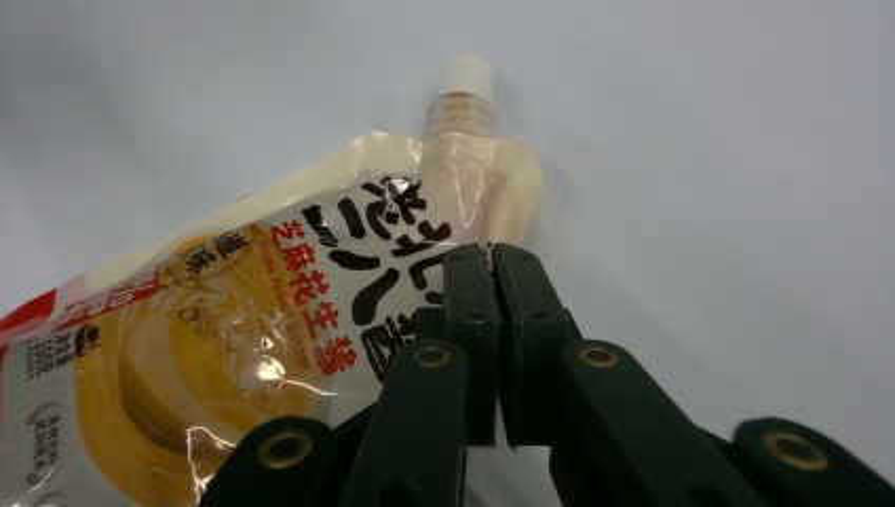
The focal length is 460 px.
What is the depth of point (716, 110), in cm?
15.1
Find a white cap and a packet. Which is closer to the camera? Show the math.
White cap: pixel (467, 72), depth ≈ 14.1 cm
Packet: pixel (241, 326), depth ≈ 10.5 cm
Comparison: 10.5 < 14.1
Answer: packet
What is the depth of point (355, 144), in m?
0.15
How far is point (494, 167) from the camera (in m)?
0.12
